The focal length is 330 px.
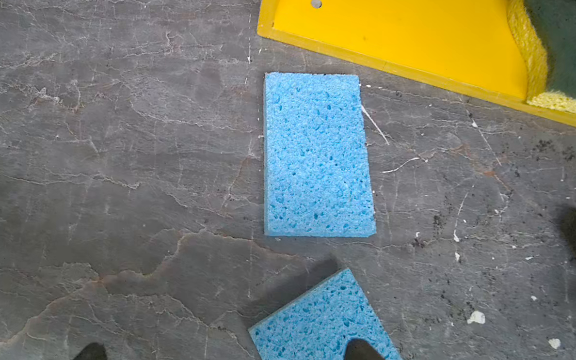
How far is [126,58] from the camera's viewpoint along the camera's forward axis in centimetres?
25.5

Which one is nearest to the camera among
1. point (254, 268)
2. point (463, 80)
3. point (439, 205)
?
point (254, 268)

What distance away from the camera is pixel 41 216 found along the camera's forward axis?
20.4 centimetres

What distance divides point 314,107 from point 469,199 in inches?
5.33

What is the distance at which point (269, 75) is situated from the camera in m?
0.26

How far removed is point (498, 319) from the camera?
0.25 m

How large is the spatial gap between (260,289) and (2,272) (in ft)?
0.58

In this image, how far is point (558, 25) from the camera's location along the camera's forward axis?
0.996 feet

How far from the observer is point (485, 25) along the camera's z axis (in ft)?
1.05

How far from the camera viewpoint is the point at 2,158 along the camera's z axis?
0.21 meters

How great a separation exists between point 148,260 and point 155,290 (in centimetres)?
2.0

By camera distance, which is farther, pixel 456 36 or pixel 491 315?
pixel 456 36

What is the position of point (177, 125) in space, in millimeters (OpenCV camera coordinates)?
(-89, -41, 247)

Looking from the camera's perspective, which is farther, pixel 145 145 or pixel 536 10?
pixel 536 10

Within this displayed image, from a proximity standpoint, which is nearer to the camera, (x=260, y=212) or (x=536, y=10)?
(x=260, y=212)

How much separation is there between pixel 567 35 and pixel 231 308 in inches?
12.81

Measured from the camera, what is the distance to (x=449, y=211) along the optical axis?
0.27 m

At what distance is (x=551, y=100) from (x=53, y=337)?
0.40m

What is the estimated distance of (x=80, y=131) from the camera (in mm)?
228

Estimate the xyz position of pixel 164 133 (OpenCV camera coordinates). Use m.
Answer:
(-0.099, -0.035, 0.243)

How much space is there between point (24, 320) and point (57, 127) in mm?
133

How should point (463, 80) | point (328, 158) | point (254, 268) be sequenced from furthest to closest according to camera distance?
1. point (463, 80)
2. point (328, 158)
3. point (254, 268)

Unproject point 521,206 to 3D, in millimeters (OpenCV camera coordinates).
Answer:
(172, 19, 287)
